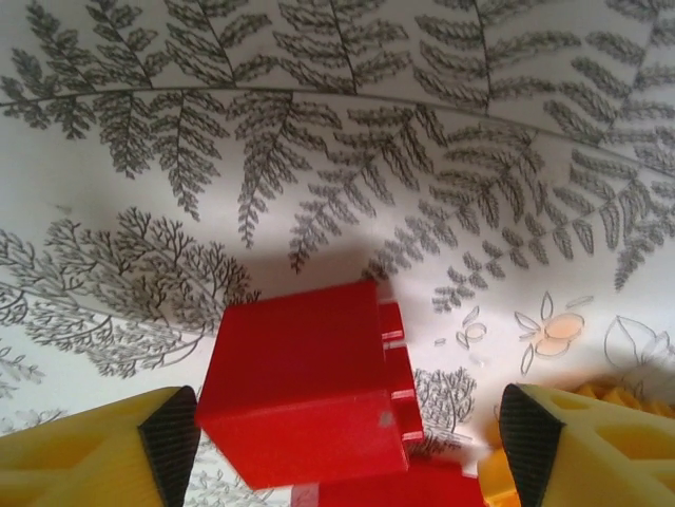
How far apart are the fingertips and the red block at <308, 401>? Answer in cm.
2
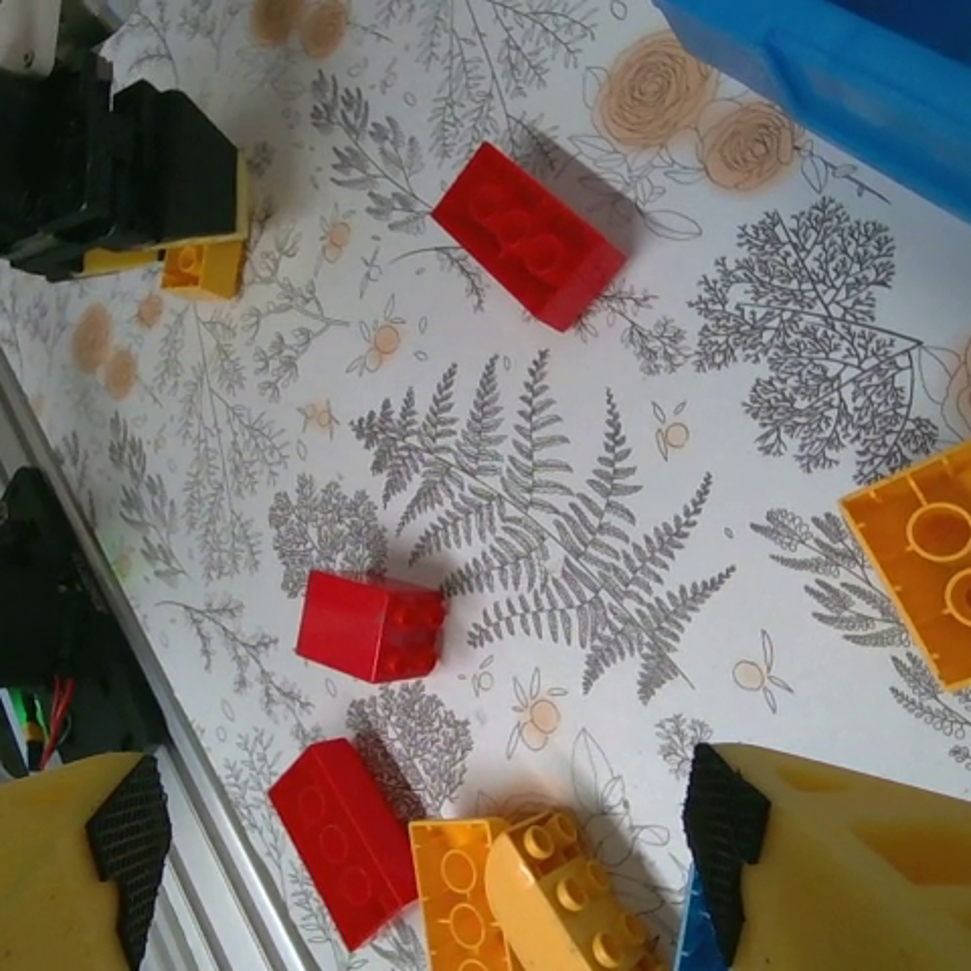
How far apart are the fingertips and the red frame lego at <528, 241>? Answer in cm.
20
